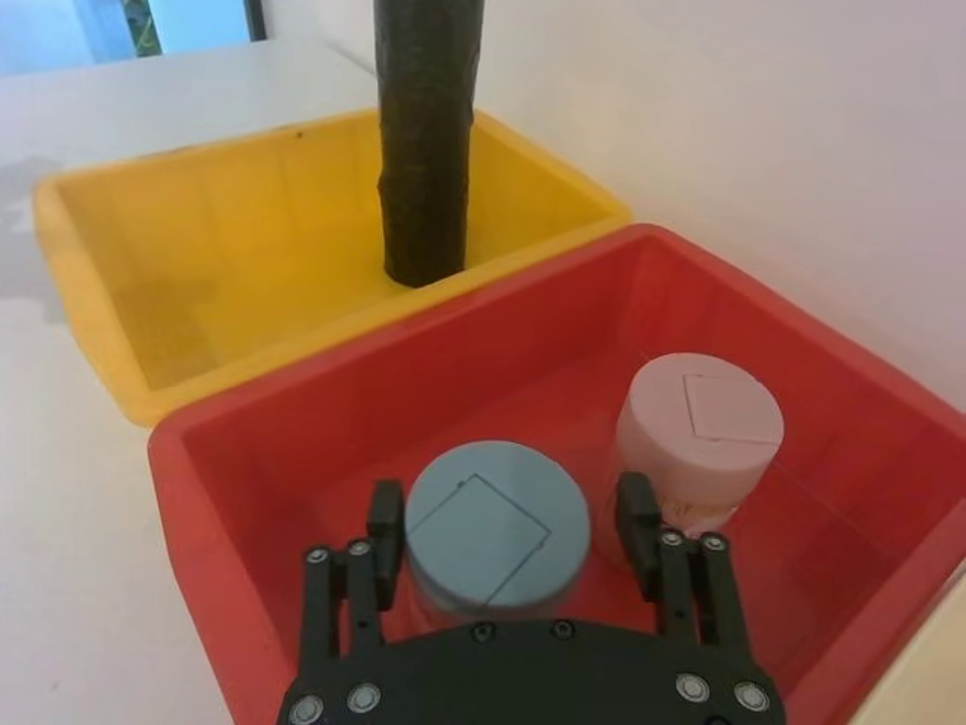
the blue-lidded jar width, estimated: 5 centimeters
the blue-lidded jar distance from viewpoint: 15 centimeters
